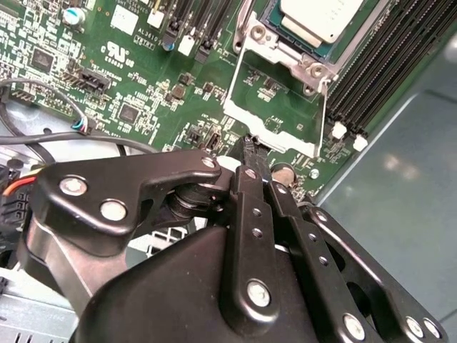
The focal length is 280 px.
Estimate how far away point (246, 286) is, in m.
0.064
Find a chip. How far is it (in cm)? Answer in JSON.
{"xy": [41, 60], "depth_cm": 17.0}
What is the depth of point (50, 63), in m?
0.171
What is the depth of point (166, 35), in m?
0.153
